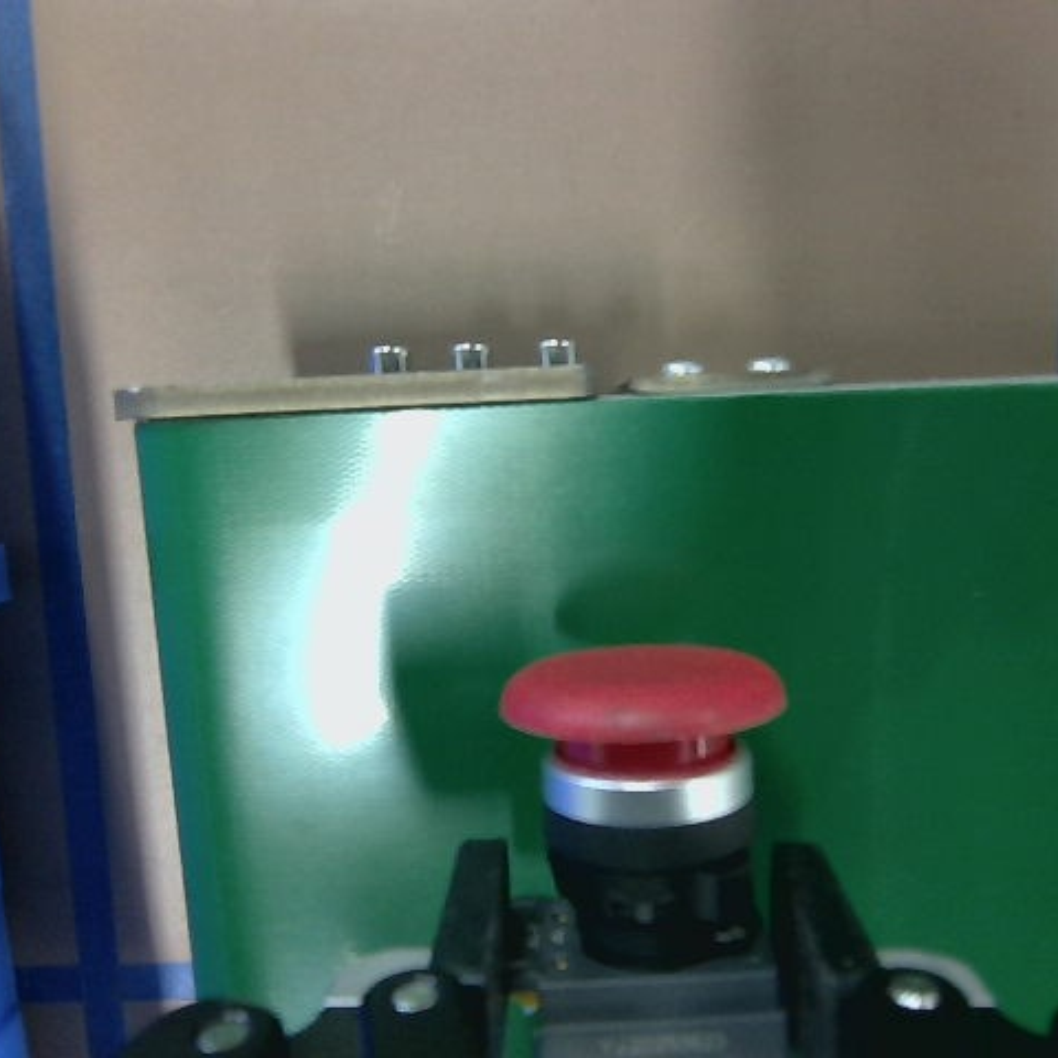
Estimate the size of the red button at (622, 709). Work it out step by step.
Physical size ≈ 4.0 cm
Edge pixels: (501, 709), (781, 709)
Size in pixels = 781 − 501 = 280 px
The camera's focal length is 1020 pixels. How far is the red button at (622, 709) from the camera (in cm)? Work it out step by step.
Depth = focal length × physical size / size in pixels = 1020 × 4.0 / 280 = 14.6 cm
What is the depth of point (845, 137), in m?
0.229
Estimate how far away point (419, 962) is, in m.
0.161
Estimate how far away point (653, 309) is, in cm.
23.4
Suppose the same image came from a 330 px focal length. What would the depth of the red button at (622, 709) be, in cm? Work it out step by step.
Depth = focal length × physical size / size in pixels = 330 × 4.0 / 280 = 4.7 cm
